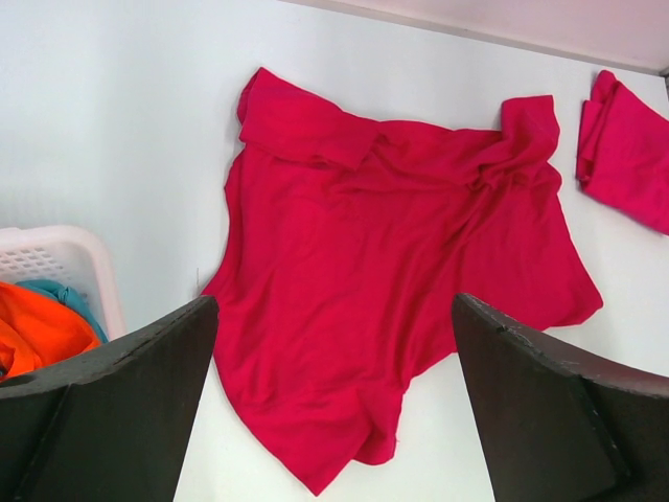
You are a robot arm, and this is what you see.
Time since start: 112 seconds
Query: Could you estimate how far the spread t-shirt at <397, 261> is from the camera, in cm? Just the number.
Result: 53.8
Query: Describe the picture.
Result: A crumpled red cloth lies on a white surface between two dark gripper fingers, with a folded red cloth to the right and a white basket of coloured cloths to the left.
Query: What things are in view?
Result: Red cloths, a white basket with coloured cloths, gripper fingers
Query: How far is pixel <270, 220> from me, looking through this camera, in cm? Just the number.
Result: 48.3
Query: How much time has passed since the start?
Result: 112 seconds
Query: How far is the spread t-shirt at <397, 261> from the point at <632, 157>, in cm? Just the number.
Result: 48.2
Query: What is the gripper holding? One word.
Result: Nothing
